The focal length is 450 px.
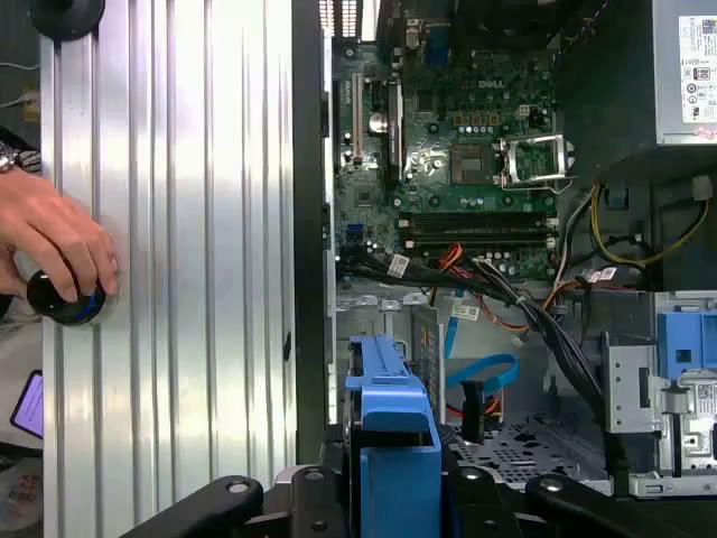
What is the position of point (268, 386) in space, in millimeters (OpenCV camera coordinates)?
(-92, 118, 469)

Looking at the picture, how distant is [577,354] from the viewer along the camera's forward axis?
363mm

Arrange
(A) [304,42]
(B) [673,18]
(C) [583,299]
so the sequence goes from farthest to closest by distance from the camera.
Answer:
(C) [583,299]
(B) [673,18]
(A) [304,42]

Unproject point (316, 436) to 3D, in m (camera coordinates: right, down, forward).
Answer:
(-0.026, 0.107, 0.291)

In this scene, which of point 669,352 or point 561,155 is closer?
point 669,352

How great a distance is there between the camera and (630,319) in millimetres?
338

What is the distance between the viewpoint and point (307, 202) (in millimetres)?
293

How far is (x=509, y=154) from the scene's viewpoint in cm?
45.0

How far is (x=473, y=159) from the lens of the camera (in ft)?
1.493

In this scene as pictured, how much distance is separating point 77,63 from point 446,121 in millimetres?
396

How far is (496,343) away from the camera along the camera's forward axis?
468mm

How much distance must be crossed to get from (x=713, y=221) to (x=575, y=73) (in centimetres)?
18.4

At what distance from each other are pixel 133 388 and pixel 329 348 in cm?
28.2

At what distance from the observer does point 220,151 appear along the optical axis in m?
0.470

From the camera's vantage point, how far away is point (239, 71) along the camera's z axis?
1.549ft

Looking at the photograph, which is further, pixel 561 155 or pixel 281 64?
pixel 281 64

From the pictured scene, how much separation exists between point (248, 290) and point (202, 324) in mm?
59
